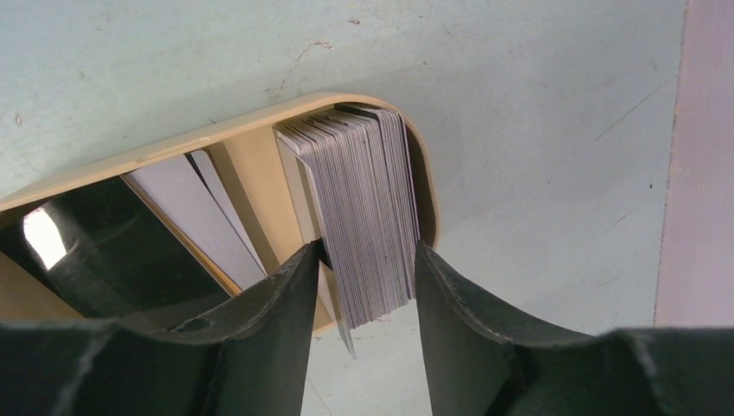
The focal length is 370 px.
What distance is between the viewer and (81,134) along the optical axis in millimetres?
158

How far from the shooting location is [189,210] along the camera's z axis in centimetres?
16.6

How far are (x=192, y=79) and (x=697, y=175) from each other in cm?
35.8

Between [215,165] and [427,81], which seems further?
[427,81]

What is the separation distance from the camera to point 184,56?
16.0 cm

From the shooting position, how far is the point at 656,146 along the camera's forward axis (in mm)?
273

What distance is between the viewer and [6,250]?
5.83 inches

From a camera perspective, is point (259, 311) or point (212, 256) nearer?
point (259, 311)

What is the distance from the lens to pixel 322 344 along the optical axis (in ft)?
0.78

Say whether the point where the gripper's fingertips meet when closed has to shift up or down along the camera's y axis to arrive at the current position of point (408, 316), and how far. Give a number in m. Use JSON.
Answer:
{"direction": "down", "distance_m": 0.056}

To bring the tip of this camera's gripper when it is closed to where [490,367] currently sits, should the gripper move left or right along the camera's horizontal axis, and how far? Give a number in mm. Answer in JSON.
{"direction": "right", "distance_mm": 18}

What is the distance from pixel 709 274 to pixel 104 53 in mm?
452

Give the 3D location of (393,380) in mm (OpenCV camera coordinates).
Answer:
(17, 124, 268)

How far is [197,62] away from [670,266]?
0.40 m

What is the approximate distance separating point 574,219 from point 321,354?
20.2 centimetres

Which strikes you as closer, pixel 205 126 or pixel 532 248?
pixel 205 126

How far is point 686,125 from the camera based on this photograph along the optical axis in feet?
0.89

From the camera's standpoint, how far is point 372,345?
0.25 meters

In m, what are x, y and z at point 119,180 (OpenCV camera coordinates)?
(-0.103, -0.011, 0.152)

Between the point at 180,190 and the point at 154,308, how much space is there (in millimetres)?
59

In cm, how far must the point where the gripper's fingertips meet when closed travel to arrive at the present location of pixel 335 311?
4.0

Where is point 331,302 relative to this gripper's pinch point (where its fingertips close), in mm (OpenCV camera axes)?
(-16, 26, 21)

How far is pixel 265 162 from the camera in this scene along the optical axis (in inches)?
7.19

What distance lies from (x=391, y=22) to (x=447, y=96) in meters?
0.05

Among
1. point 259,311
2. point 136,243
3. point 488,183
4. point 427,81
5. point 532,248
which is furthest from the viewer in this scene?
point 532,248

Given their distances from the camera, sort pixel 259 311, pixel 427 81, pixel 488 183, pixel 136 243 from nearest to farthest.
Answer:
1. pixel 259 311
2. pixel 136 243
3. pixel 427 81
4. pixel 488 183

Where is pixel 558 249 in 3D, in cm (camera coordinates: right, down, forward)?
(14.0, 3.0, 27.6)
